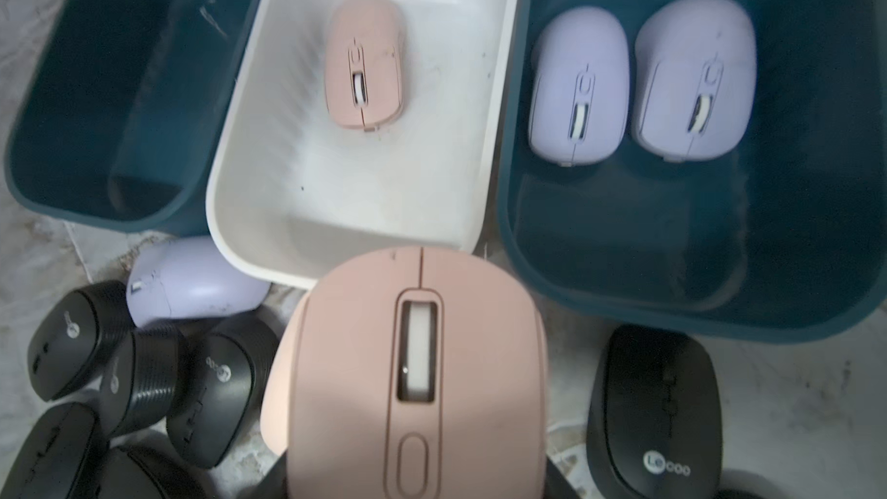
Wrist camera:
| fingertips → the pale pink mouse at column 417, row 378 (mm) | 40 |
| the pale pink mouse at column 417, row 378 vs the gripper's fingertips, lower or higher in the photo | higher |
